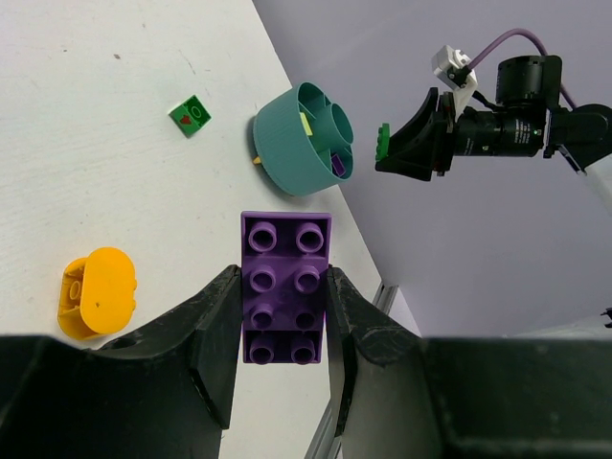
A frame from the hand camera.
### Would you say the spot at pixel 14,254 lies more than 0.12m from where the camera is? Reply YES or NO.
YES.

### please estimate depth for the spot at pixel 68,269
Answer in m.
~0.27m.

### What's the difference between how far the spot at pixel 149,184 is and how far the spot at pixel 175,316 is from the camera, in m?
~0.27m.

### What's the range from the camera to the spot at pixel 226,180, in m?
~0.46m.

### Estimate the camera's range to the spot at pixel 487,174. Answer in m.
~0.71m.

### Tell me how far into the scene the spot at pixel 340,40 sits, measured from the camera. Answer in m.
~0.72m.

